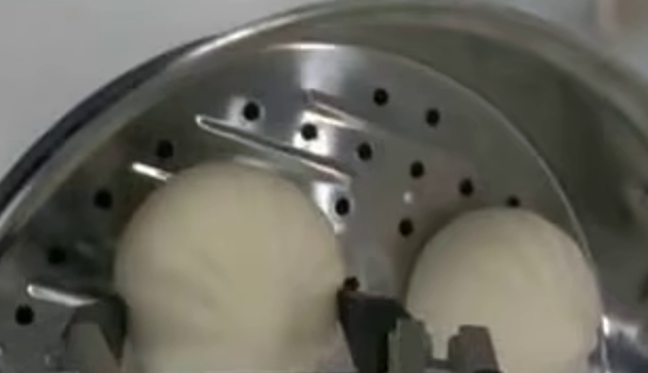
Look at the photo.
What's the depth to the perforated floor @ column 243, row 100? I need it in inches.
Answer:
About 9.9in.
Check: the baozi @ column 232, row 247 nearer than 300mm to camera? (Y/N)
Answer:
Y.
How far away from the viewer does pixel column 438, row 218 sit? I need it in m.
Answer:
About 0.297m.
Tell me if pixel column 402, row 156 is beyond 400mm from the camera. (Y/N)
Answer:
N.
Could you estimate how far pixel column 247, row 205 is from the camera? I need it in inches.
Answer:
About 9.2in.
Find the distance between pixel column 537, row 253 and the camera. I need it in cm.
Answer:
About 29.2cm.
